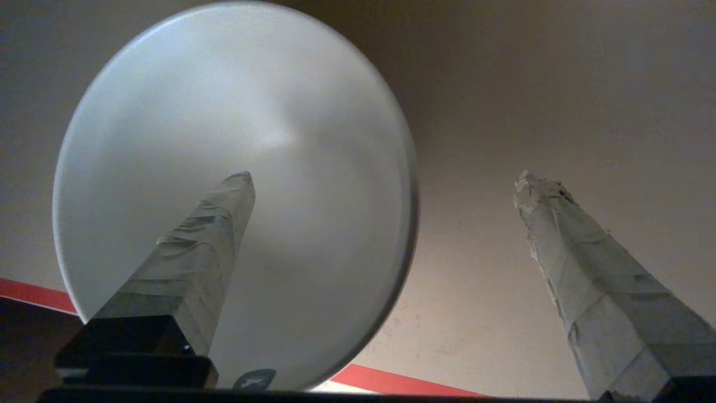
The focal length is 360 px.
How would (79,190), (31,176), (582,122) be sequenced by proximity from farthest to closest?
(31,176)
(582,122)
(79,190)

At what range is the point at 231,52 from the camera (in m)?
0.124

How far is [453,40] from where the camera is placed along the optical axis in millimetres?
152

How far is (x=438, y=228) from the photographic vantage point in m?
0.153

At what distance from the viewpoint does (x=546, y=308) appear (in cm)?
14.5

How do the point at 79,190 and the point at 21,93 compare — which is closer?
the point at 79,190

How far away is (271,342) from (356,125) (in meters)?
0.079

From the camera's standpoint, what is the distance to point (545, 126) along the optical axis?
14.5 centimetres

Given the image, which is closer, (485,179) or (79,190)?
(79,190)

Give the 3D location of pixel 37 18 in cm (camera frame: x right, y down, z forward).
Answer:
(-17.9, -10.2, 19.8)

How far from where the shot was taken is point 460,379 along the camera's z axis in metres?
0.146

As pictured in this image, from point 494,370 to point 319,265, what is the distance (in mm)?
83

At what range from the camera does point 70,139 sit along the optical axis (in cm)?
11.9

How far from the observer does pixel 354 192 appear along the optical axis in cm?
14.0

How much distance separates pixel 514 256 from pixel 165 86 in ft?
0.490

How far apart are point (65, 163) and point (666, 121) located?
218 millimetres

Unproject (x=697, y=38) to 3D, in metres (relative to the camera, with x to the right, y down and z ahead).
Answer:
(0.129, -0.063, 0.136)

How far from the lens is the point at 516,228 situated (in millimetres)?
148

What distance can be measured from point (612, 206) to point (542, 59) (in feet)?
0.214

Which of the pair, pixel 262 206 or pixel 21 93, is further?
pixel 21 93

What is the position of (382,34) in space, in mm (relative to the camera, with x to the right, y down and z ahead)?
(10, -75, 159)

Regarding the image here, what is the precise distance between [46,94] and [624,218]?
0.947ft

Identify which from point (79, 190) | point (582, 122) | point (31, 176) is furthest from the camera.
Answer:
point (31, 176)
